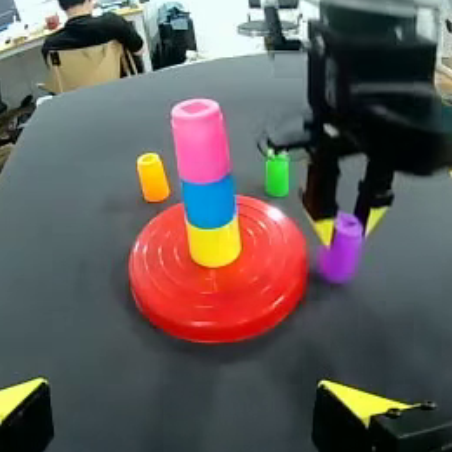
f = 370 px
What gripper opening do I need for the pink cylinder at (200,136)? Answer in cm. Just the number.
Answer: 3.7
Depth comparison between the small purple plastic cylinder at (339,261) and the pink cylinder at (200,136): which is farther?
Answer: small purple plastic cylinder
